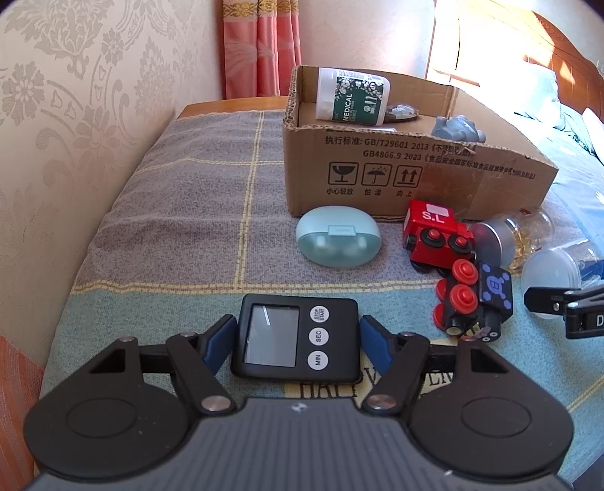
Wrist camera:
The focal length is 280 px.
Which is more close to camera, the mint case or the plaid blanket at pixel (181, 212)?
mint case

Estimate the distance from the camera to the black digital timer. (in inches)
5.7

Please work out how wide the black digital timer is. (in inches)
2.6

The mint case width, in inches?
2.3

